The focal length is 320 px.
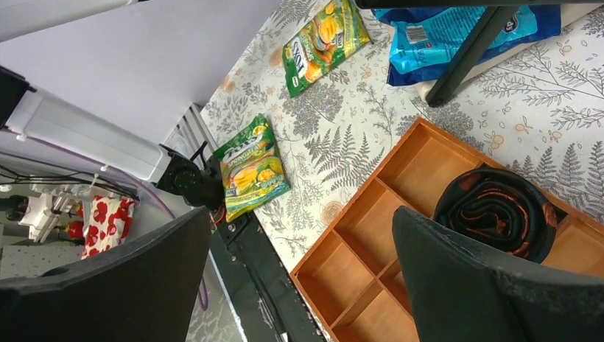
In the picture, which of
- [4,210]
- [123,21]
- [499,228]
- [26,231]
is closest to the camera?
[499,228]

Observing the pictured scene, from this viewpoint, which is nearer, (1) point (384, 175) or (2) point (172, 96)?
(1) point (384, 175)

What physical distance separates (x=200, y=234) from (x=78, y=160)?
2.598ft

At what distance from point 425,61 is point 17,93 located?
1.514 ft

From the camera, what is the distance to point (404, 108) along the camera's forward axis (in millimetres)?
442

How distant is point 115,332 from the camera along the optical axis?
74mm

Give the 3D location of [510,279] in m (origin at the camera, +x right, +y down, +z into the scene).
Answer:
(0.043, 0.022, 0.065)

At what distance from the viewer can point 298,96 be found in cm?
57.8

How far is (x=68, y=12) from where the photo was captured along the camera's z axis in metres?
0.365

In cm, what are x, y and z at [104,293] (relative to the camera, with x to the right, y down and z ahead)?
(-4.4, 2.7, 7.1)

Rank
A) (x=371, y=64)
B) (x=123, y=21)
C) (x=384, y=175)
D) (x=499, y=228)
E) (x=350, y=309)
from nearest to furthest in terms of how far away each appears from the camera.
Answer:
(x=499, y=228) < (x=350, y=309) < (x=384, y=175) < (x=371, y=64) < (x=123, y=21)

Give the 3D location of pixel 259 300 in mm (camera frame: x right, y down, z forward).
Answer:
(-66, 203, 497)

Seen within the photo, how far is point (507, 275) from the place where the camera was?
67mm

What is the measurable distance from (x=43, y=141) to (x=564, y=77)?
0.605 m

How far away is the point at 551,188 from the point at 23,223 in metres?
1.569

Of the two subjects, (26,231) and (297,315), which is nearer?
(297,315)

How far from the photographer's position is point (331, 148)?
50.0cm

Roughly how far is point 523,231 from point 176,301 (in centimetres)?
29.7

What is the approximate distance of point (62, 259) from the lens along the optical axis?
216.0 cm

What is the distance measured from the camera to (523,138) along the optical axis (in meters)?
0.342

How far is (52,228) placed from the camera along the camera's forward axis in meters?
1.252

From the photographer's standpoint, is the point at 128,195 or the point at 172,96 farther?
the point at 128,195

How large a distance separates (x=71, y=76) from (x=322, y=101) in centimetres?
52.2
